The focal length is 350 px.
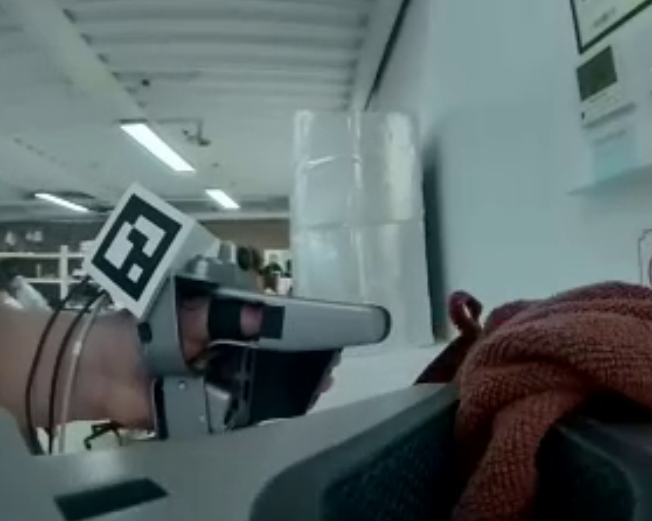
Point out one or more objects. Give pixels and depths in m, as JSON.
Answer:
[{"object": "cloth", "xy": [592, 365], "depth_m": 0.065}]

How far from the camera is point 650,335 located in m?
0.061

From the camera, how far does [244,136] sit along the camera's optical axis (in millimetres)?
3741

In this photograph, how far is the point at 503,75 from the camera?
60.2cm

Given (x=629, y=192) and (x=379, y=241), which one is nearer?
(x=629, y=192)

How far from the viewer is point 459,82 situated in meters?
0.842

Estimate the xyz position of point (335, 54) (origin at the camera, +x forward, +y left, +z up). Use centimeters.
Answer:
(223.9, 2.0, 136.5)

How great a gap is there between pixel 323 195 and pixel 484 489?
36.80 inches

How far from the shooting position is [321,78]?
255.5 cm

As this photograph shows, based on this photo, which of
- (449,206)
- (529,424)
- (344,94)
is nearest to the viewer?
(529,424)

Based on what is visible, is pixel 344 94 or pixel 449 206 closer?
pixel 449 206

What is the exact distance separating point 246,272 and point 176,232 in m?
0.071

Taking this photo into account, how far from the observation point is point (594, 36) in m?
0.289

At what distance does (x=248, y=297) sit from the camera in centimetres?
22.4

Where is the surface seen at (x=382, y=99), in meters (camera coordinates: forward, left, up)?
(2.035, -0.289, 0.973)

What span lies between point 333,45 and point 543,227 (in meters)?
2.126

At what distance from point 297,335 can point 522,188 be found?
53.2cm

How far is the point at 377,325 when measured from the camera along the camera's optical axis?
0.218 meters
